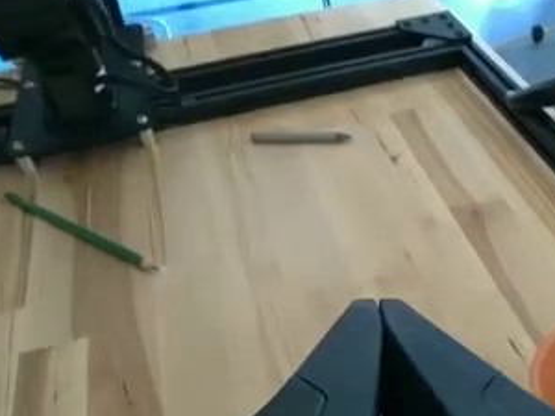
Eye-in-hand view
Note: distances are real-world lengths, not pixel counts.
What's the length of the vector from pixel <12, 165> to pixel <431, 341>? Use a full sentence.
The distance of pixel <12, 165> from pixel <431, 341> is about 21 in.
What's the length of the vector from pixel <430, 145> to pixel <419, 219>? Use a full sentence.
The distance of pixel <430, 145> from pixel <419, 219> is about 4 in.
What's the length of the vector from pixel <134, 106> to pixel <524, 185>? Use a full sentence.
The distance of pixel <134, 106> from pixel <524, 185> is about 13 in.
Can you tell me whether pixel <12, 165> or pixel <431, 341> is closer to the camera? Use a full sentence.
Of pixel <12, 165> and pixel <431, 341>, the shallower in depth is pixel <431, 341>.
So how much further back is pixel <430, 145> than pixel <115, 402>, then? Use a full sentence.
Relative to the camera, pixel <430, 145> is deeper than pixel <115, 402> by 6 in.
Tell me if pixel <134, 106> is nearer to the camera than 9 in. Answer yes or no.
No.
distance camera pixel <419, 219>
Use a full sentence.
The depth of pixel <419, 219> is 17 in.
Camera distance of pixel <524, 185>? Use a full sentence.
Pixel <524, 185> appears at a camera distance of 18 in.
